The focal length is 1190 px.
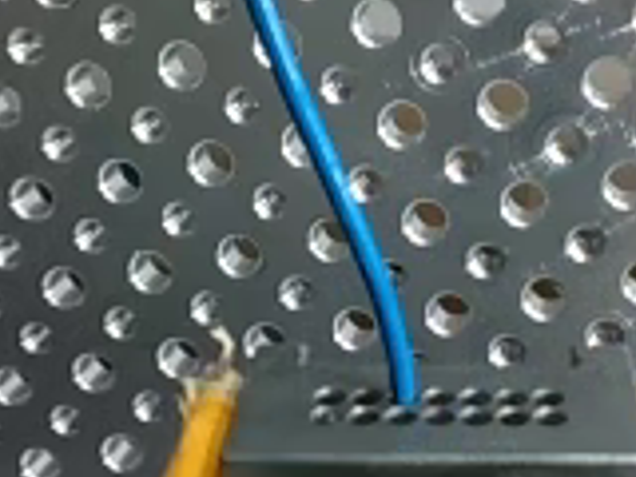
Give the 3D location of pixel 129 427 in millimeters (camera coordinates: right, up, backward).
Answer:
(-41, -42, -268)

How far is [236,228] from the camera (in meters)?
0.25

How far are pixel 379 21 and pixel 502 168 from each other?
1.43 inches

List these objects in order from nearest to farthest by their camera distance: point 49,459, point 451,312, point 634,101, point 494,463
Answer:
point 494,463
point 634,101
point 451,312
point 49,459

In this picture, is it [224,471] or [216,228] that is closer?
[224,471]

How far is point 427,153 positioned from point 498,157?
14 mm

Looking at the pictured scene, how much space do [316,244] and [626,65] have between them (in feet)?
0.23

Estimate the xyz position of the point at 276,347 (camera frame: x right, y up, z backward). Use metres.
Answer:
(-0.009, -0.023, -0.253)

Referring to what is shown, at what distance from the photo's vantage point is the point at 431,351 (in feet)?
0.80

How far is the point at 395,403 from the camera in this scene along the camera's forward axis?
0.392ft

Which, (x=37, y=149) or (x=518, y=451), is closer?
(x=518, y=451)

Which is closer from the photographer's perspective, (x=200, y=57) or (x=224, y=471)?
(x=224, y=471)

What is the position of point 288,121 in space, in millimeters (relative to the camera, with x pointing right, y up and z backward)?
(-6, 23, -236)

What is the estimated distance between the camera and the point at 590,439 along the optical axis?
112mm

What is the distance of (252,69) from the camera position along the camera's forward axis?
9.22 inches

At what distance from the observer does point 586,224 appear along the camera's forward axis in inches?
8.98

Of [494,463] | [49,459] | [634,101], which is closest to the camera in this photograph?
[494,463]

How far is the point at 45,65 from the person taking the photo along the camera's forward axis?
0.801 feet

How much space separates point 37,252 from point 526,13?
0.374 ft

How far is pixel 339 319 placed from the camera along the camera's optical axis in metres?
0.25

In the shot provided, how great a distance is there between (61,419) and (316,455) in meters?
0.17

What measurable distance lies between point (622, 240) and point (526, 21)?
0.151 feet

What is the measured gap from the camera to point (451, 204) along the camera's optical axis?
0.23 meters
